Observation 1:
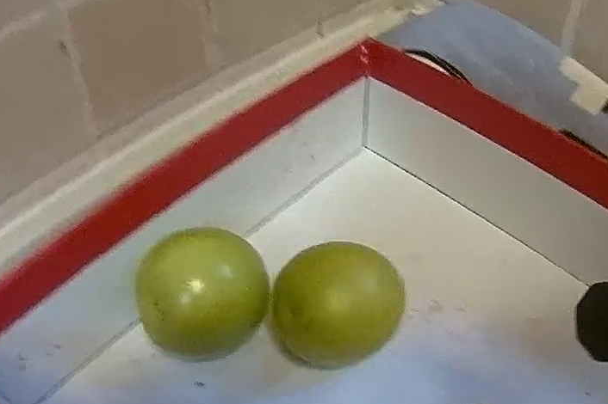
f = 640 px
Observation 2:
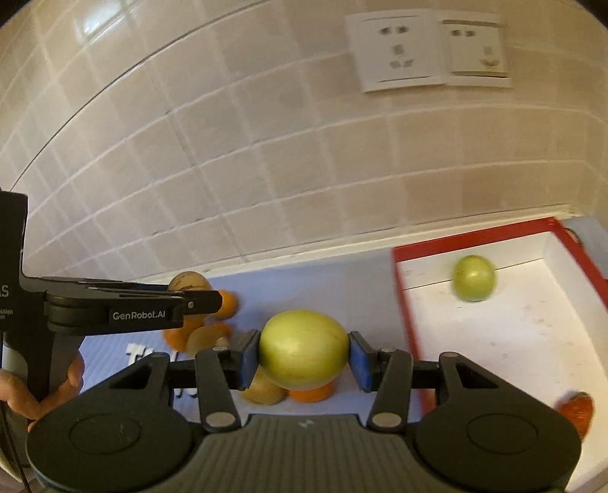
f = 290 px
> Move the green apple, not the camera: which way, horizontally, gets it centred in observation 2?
left
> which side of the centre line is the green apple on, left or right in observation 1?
left
